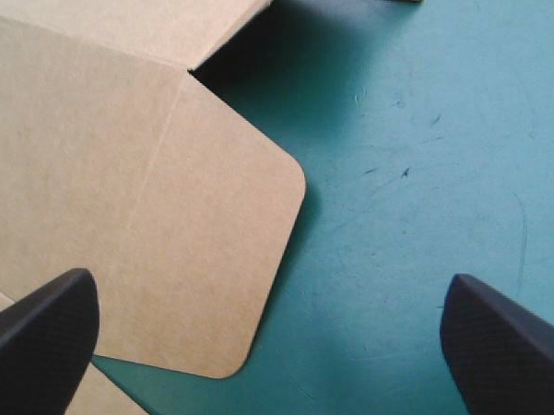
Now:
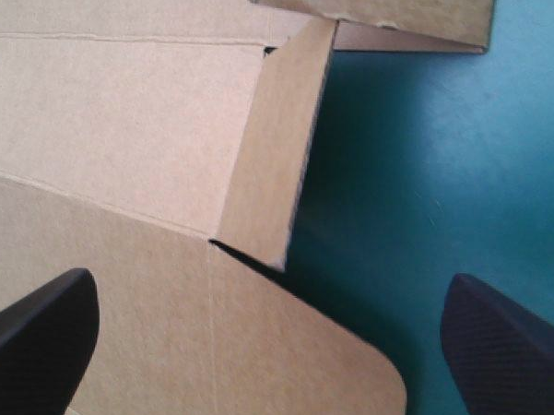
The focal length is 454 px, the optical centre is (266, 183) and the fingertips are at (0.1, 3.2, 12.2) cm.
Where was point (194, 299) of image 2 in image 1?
[153, 120]
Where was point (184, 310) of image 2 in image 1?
[138, 131]
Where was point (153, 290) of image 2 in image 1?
[115, 115]
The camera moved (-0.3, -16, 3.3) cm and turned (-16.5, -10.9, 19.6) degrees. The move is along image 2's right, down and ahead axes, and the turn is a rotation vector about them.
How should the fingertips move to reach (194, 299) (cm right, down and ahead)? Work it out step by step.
Same point in image 1: (153, 120)
Lens distortion: small
Without the rotation = (153, 120) rotated by (16.5, 10.9, -19.6) degrees = (198, 14)
Disparity in y = 14 - 299 = -285 px
Pixels from centre = 14 - 183 = -169 px
Depth = (focal length * move down - pixels from centre * move ahead) / disparity = (454 * (-16) - (-169) * 3.3) / (-285) = (-7264 - (-557.7)) / (-285) = -6706.3 / (-285) = 23.5 cm
Right of the camera = (x - centre x) * depth / focal length = (194 - 266) * 23.5 / 454 = -3.7 cm
Down from the camera = (y - centre y) * depth / focal length = (299 - 183) * 23.5 / 454 = 6.0 cm
Offset = (right, down, depth) - fingertips = (-3.7, 6.0, 23.5) - (0.1, 3.2, 12.2) = (-3.8, 2.8, 11.3) cm
Between the fingers? no
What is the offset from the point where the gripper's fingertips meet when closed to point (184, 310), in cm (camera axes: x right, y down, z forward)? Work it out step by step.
Same point in image 1: (138, 131)
Lens distortion: small
Without the rotation = (138, 131) rotated by (16.5, 10.9, -19.6) degrees = (189, 31)
Disparity in y = 31 - 310 = -279 px
Pixels from centre = 31 - 183 = -152 px
Depth = (focal length * move down - pixels from centre * move ahead) / disparity = (454 * (-16) - (-152) * 3.3) / (-279) = (-7264 - (-501.6)) / (-279) = -6762.4 / (-279) = 24.2 cm
Right of the camera = (x - centre x) * depth / focal length = (184 - 266) * 24.2 / 454 = -4.4 cm
Down from the camera = (y - centre y) * depth / focal length = (310 - 183) * 24.2 / 454 = 6.8 cm
Offset = (right, down, depth) - fingertips = (-4.4, 6.8, 24.2) - (0.1, 3.2, 12.2) = (-4.5, 3.6, 12.0) cm
Between the fingers? no
